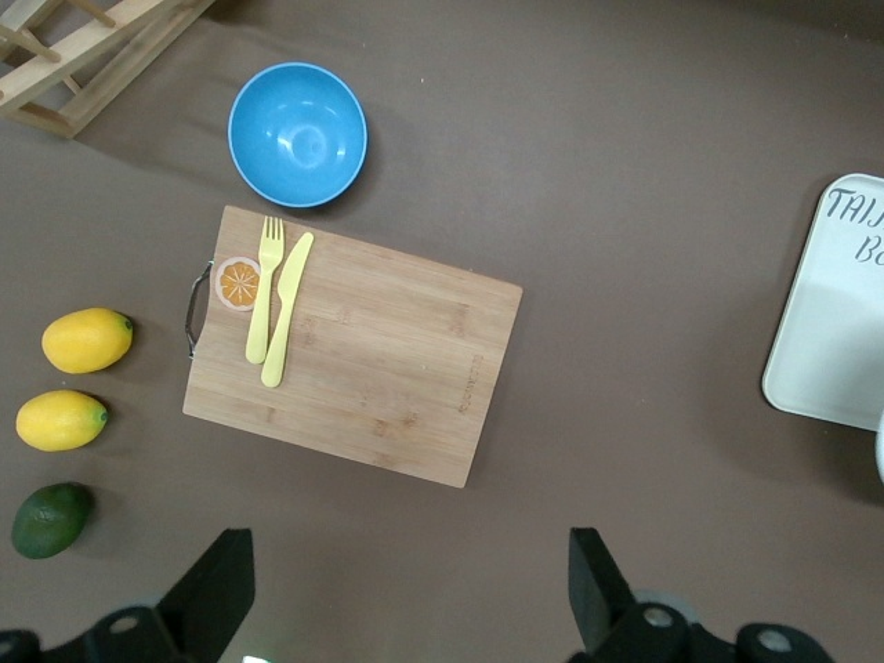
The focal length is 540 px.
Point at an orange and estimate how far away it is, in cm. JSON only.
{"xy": [238, 275], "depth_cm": 57.0}
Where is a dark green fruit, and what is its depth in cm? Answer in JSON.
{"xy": [50, 518], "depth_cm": 57.7}
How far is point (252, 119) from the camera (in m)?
0.532
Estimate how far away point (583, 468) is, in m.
0.618
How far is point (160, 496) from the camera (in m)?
0.625
